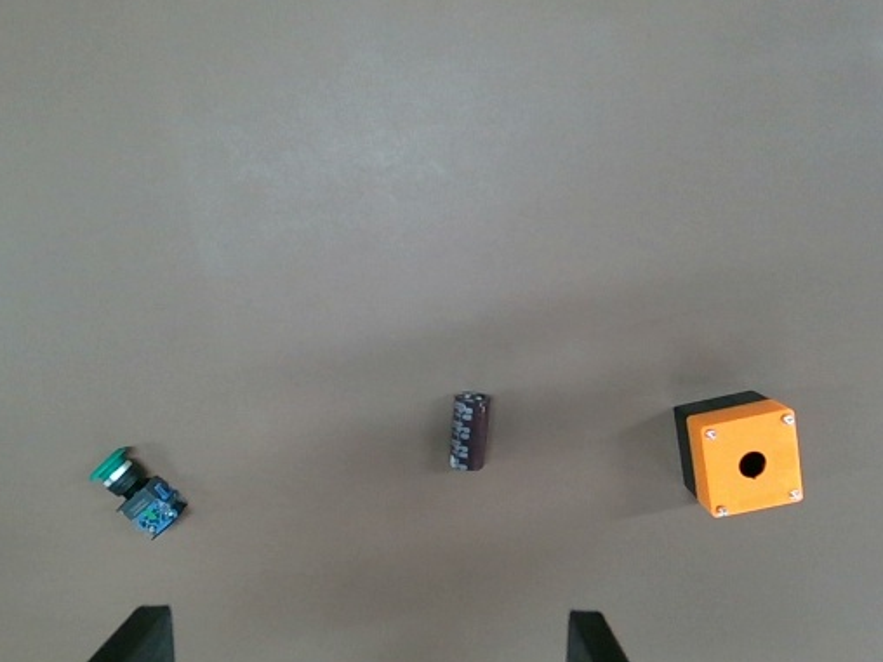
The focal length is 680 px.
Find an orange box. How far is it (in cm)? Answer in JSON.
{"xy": [739, 445], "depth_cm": 51.5}
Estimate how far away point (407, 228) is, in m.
0.546
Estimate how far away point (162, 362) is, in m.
0.575
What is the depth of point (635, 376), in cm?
57.0
